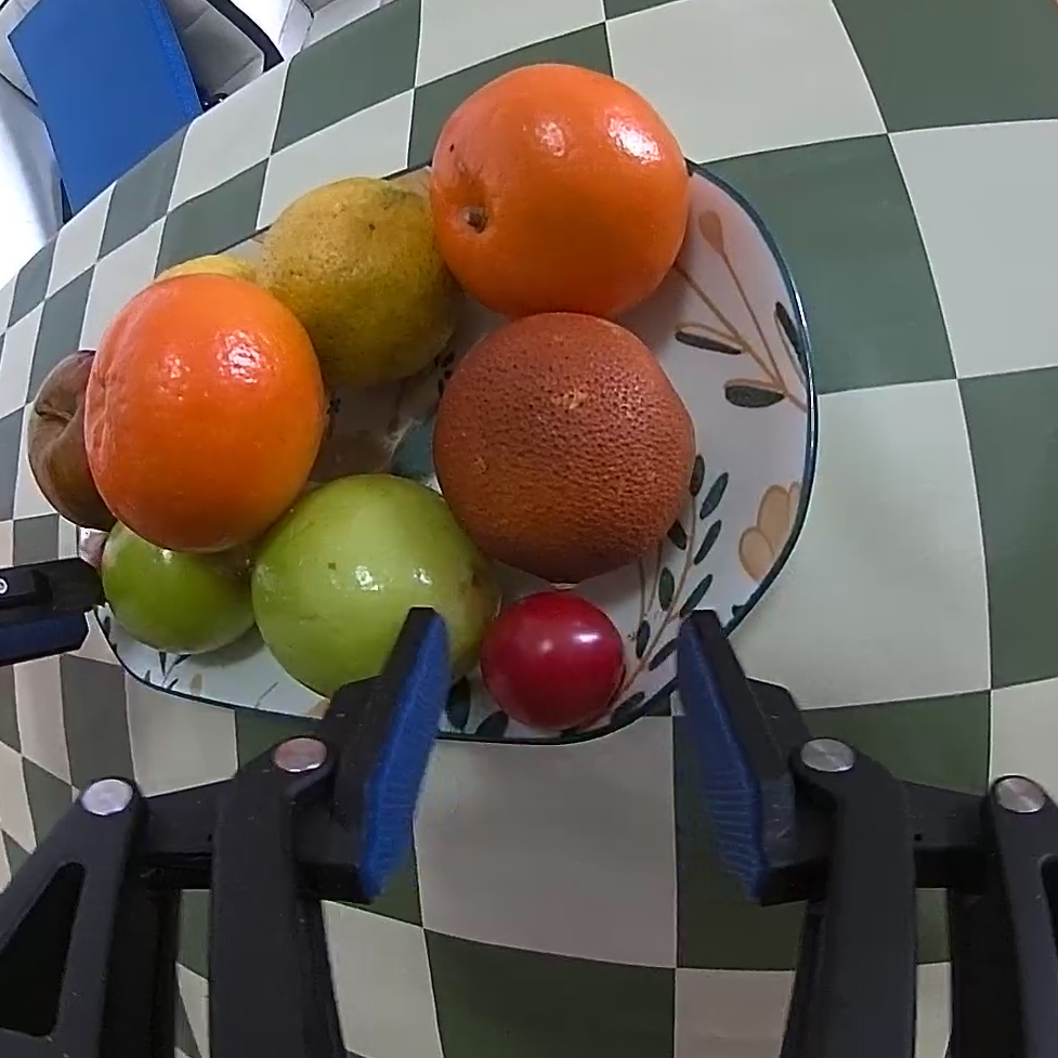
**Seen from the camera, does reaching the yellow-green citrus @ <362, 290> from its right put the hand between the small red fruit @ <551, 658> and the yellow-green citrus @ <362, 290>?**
yes

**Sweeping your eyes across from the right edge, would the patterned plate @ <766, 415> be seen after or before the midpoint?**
before

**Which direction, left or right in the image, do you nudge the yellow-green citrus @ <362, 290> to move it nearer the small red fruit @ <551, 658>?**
right

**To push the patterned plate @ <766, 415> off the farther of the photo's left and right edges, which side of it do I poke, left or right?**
right

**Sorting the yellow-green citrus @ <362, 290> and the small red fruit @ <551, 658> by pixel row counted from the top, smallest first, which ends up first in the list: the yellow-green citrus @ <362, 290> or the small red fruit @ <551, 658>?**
the yellow-green citrus

